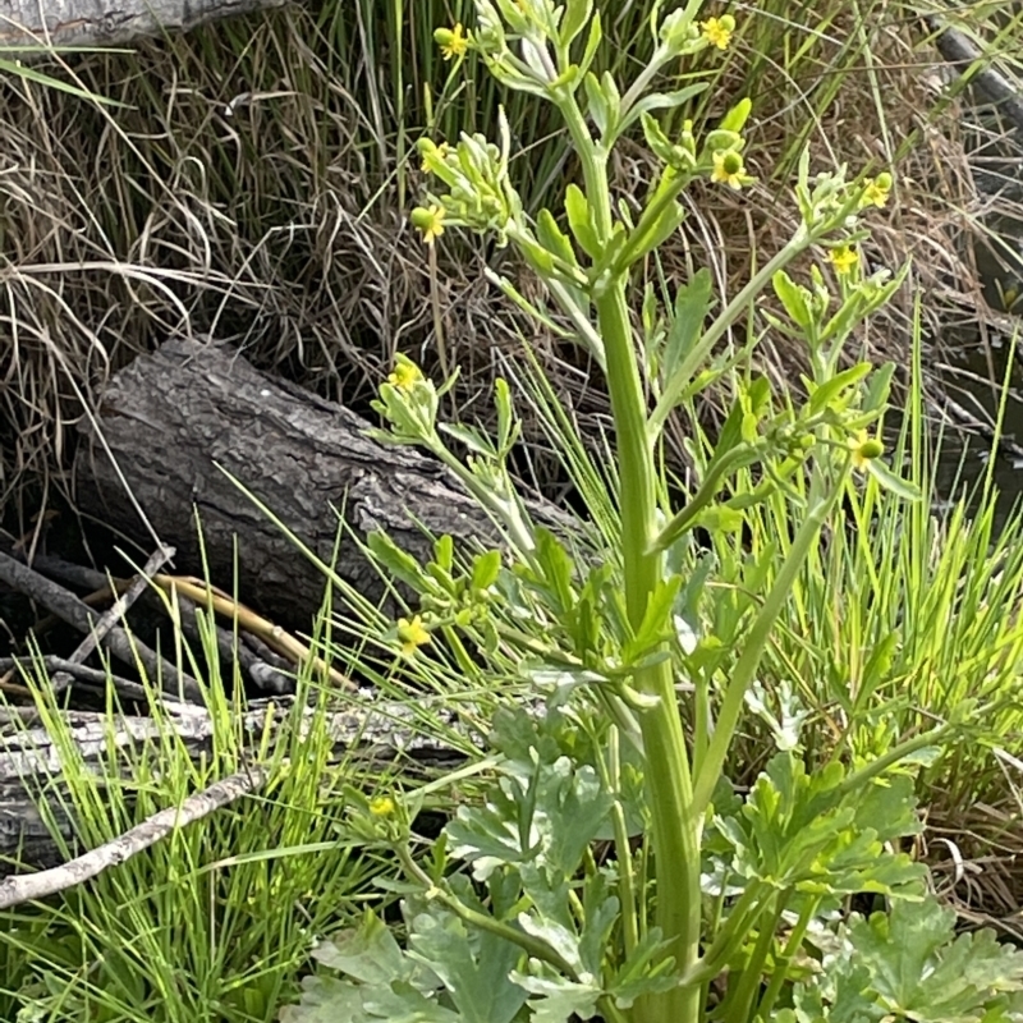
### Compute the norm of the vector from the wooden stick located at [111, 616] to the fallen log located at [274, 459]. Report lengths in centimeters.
~20.4cm.

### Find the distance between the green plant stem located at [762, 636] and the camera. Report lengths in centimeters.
~91.8cm.

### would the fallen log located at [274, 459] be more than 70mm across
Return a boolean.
True

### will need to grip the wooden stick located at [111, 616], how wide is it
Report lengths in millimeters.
~12mm.

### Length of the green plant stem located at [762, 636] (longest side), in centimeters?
~18.2cm.

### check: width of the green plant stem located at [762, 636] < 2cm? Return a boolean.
True

